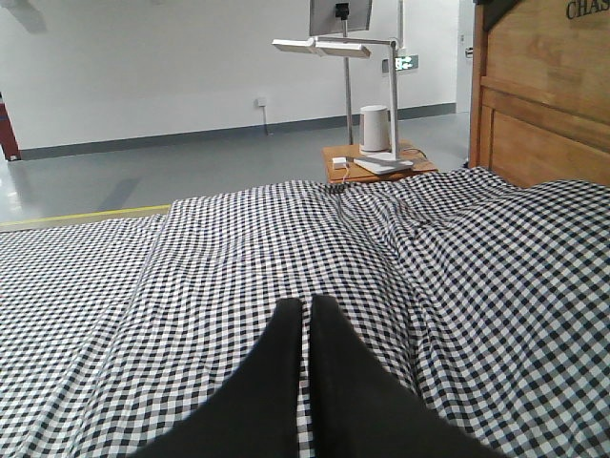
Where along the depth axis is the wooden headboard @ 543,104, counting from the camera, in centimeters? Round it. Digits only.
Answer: 110
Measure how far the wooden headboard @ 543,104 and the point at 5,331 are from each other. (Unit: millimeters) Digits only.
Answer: 1279
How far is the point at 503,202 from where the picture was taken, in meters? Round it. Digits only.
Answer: 0.91
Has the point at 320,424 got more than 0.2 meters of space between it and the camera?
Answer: no
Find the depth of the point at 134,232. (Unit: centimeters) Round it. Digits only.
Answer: 140
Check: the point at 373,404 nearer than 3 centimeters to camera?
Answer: no
